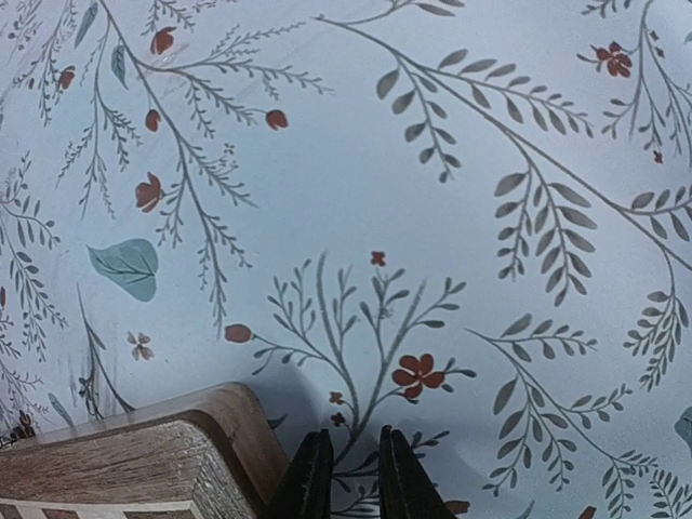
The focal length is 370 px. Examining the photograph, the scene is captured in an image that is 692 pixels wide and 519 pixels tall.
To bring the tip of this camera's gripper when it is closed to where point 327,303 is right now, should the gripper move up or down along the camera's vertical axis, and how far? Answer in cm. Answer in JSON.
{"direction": "up", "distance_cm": 4.0}

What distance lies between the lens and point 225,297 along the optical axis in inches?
3.95

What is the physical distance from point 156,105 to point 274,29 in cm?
4.5

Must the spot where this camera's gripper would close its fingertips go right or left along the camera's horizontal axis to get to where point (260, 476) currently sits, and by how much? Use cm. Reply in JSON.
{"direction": "left", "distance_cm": 2.3}

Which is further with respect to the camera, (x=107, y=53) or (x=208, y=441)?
(x=107, y=53)

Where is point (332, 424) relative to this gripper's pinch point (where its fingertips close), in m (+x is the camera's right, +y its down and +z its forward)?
(-0.006, -0.005, 0.003)

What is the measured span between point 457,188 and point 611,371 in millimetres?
71

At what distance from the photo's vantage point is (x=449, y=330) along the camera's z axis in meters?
0.092

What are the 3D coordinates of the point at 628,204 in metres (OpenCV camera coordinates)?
(0.080, -0.015, 0.084)

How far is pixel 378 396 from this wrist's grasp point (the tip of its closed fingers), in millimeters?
16

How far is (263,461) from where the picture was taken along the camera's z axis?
0.270 feet

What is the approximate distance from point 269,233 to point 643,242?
0.355 ft

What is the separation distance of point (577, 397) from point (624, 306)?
2.9 centimetres

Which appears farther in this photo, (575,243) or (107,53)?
(107,53)

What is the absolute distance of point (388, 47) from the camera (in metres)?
0.093

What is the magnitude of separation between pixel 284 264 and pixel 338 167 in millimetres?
30

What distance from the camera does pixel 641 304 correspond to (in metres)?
0.084

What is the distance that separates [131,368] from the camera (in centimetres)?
10.6

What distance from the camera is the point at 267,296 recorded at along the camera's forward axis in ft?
0.323

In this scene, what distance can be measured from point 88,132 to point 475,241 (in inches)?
5.38

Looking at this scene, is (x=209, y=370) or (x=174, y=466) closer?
(x=174, y=466)

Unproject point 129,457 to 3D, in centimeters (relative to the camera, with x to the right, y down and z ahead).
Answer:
(-5.6, 5.2, 7.3)

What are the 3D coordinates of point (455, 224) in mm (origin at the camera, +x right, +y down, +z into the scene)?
(28, -8, 91)

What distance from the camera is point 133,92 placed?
10.5 centimetres

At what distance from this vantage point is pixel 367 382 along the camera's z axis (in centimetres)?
9.5
